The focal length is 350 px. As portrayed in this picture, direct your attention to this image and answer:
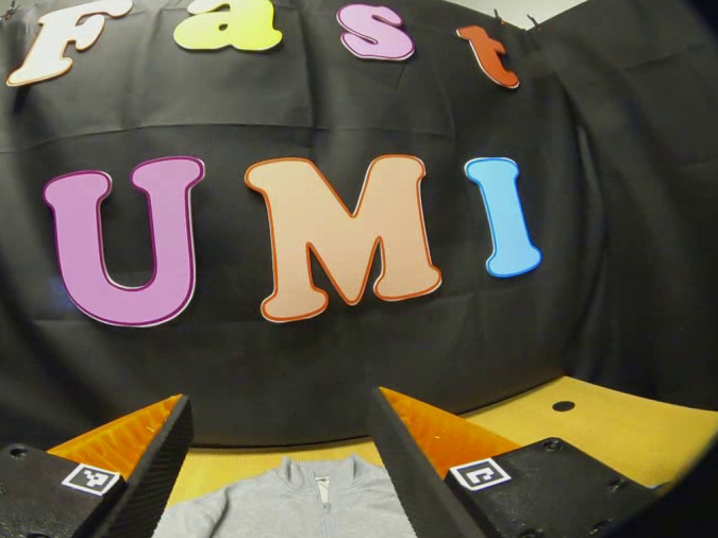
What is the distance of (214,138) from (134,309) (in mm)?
356

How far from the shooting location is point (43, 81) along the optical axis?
34.6 cm

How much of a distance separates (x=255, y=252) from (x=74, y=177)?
0.356 meters

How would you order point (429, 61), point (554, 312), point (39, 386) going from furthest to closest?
point (554, 312) > point (429, 61) > point (39, 386)

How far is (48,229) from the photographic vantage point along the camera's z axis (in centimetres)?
39.3

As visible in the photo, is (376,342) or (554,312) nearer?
(376,342)

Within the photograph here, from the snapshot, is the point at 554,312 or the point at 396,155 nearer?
the point at 396,155

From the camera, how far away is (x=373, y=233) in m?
0.610

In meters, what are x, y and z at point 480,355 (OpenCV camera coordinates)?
(0.275, 0.215, 0.700)

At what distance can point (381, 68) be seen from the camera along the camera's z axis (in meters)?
0.618

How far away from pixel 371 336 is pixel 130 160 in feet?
1.839

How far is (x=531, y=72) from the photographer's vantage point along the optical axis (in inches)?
31.42

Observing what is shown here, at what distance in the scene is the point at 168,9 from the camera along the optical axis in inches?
17.40

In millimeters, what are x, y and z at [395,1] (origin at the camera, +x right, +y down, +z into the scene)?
(160, -800, 649)

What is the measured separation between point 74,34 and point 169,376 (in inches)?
33.75

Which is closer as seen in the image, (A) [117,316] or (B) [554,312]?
(A) [117,316]

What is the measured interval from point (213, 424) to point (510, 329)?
0.660m

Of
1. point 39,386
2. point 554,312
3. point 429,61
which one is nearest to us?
point 39,386

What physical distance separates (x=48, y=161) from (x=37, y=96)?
185 millimetres

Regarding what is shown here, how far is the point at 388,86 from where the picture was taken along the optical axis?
2.037 ft

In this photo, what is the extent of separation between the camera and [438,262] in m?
0.665

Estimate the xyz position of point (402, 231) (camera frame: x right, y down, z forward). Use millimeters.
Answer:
(84, -79, 635)

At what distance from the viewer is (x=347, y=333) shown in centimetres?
61.4
